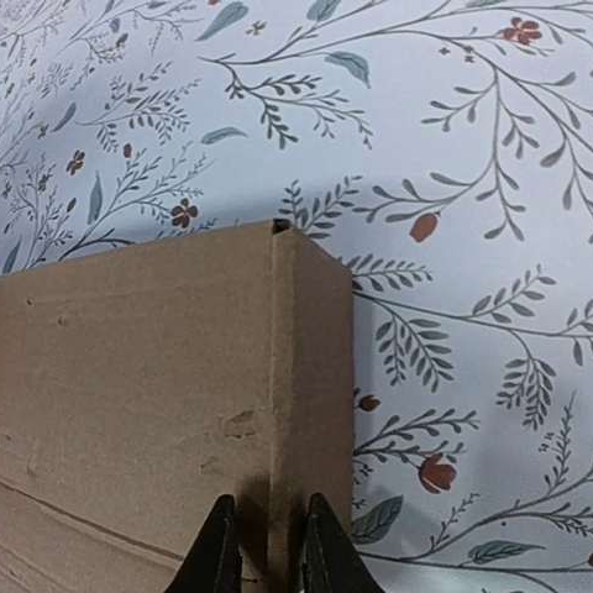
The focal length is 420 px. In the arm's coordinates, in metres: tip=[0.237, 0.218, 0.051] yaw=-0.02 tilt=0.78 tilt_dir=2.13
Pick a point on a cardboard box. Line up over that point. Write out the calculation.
Cardboard box: at (159, 377)
Going straight down, the gripper lands at: (269, 511)
Error right in the image ≈ -0.031 m
Error up in the image ≈ 0.033 m
Image right, in the arm's axes = (cos(yaw), sin(yaw)) = (cos(-0.02), sin(-0.02)) = (1.000, -0.020)
Image up, in the arm's axes = (-sin(yaw), cos(yaw)) = (0.020, 1.000)
Move = error right × image right + error up × image up = -0.031 × (1.000, -0.020) + 0.033 × (0.020, 1.000) = (-0.030, 0.034) m
Target = tip + move = (0.237, 0.218) + (-0.030, 0.034) = (0.207, 0.252) m
Distance to move = √((-0.030)² + 0.034²) = 0.045 m
Already lined up (within 0.02 m)? 0.045 ≥ 0.02, so no
